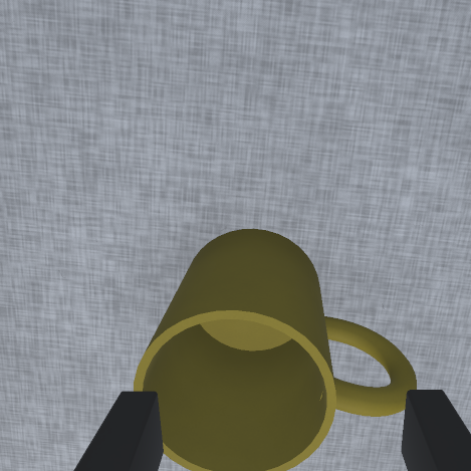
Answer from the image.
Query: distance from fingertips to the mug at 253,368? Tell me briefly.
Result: Around 10.2 cm, I'd say.
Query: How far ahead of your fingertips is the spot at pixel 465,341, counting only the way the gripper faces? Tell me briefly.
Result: 10.6 cm from the fingertips.
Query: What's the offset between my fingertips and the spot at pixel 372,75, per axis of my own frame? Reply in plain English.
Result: About 3.8 cm to the right, 8.3 cm up and 10.8 cm forward.
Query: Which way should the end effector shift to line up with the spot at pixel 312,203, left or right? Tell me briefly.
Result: Confirmed: right.
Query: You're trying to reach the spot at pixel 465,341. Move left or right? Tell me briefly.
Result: Easy: right.
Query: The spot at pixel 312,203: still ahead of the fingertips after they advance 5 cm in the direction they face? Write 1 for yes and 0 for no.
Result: 1
